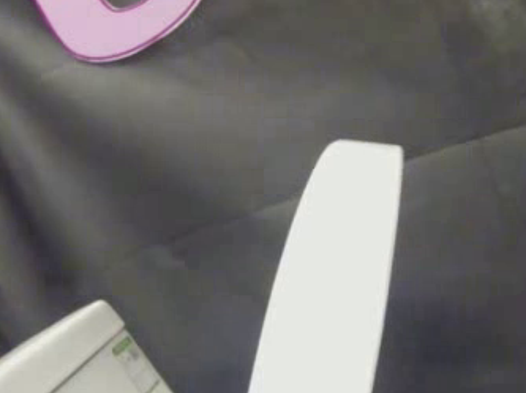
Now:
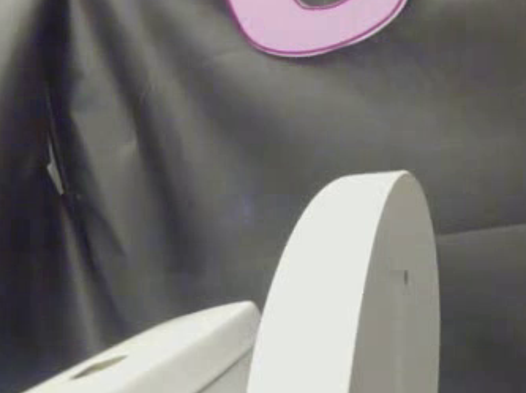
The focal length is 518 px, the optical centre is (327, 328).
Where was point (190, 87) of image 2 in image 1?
[26, 108]
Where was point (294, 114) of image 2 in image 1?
[125, 113]
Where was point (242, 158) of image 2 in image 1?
[86, 166]
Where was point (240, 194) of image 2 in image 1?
[94, 201]
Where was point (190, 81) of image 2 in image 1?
[25, 102]
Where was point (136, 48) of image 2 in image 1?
out of view
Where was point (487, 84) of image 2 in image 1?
[300, 46]
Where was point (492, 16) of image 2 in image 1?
out of view
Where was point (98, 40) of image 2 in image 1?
out of view
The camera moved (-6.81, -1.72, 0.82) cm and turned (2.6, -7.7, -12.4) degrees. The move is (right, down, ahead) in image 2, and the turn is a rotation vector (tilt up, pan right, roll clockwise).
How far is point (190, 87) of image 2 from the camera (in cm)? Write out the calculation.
Match in image 1: (26, 108)
Lens distortion: too large to triangulate
Estimated depth ≈ 64.2 cm
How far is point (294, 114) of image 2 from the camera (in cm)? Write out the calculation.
Match in image 1: (125, 113)
Lens distortion: too large to triangulate
Estimated depth ≈ 61.3 cm
